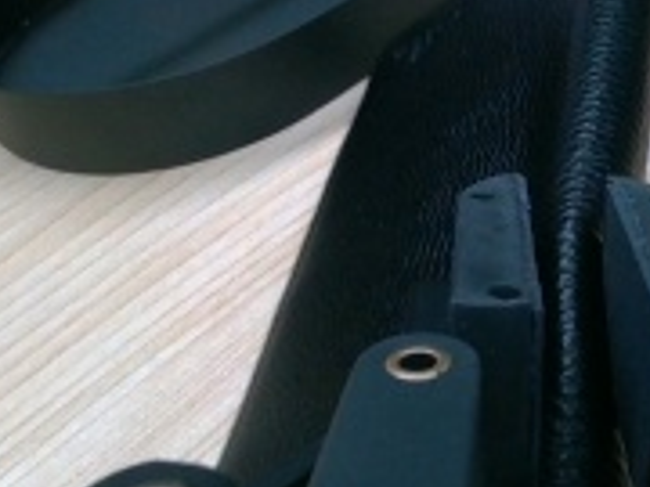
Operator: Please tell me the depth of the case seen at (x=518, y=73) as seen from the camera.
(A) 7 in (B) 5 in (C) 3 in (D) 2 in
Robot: A
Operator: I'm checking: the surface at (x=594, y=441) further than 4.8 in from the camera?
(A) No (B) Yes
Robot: A
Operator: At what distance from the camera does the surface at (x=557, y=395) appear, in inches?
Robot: 4 in.
